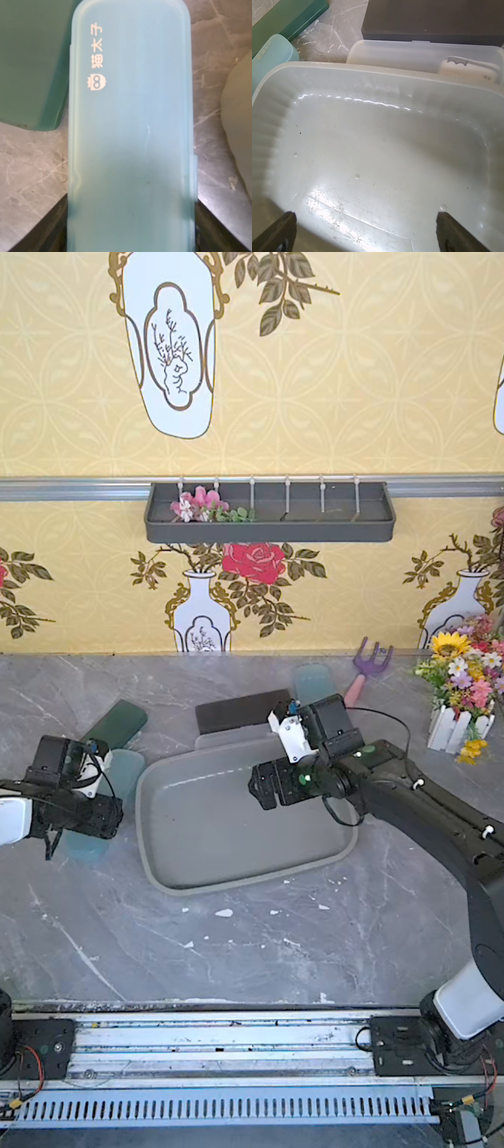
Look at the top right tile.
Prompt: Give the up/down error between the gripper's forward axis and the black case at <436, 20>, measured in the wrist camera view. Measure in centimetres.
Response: 13 centimeters up

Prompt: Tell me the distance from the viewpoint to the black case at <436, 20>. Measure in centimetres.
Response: 21 centimeters

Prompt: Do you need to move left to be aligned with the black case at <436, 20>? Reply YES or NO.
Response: NO

